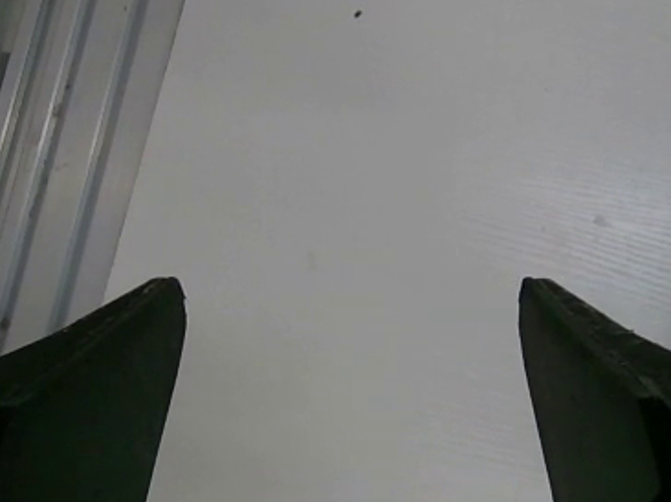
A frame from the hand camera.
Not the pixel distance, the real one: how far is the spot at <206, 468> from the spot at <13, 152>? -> Approx. 21.0 cm.
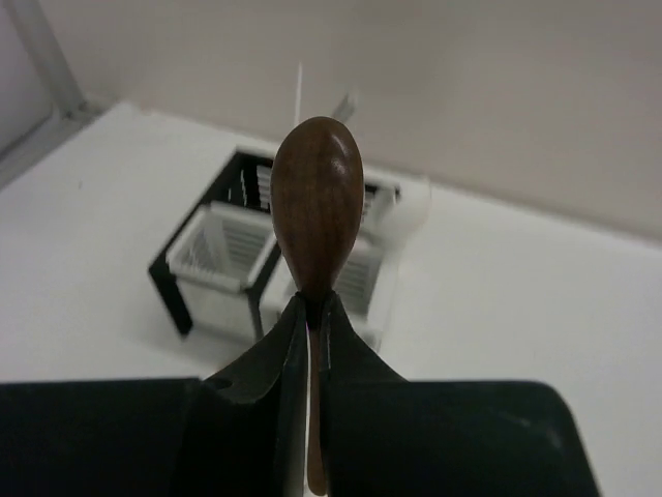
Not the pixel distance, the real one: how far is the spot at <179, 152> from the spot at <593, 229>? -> Approx. 66.0 cm.
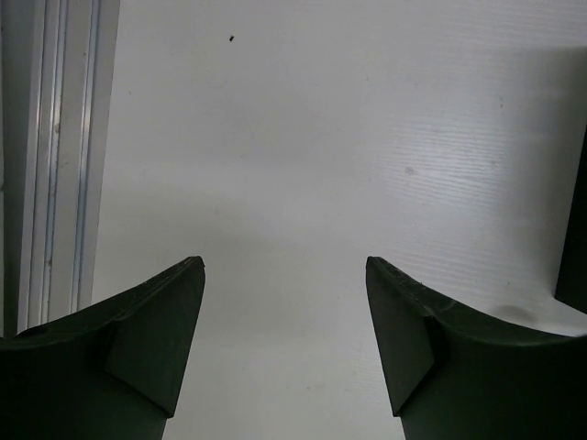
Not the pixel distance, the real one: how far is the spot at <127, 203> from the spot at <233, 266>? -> Approx. 10.4 cm.
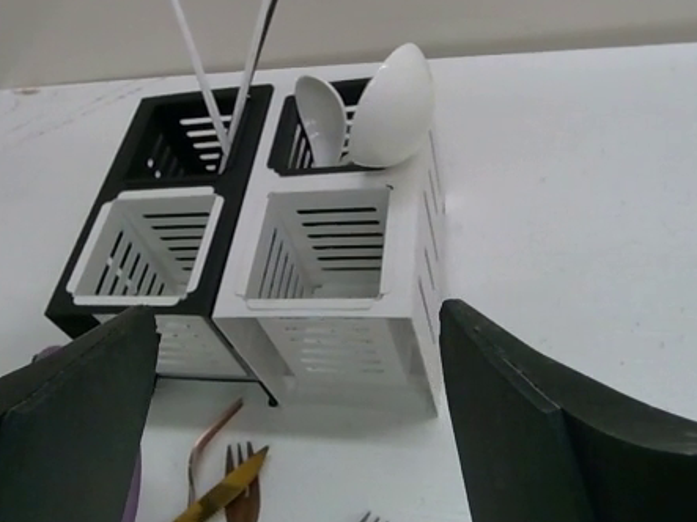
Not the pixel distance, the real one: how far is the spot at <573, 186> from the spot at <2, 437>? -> Approx. 47.5 cm.
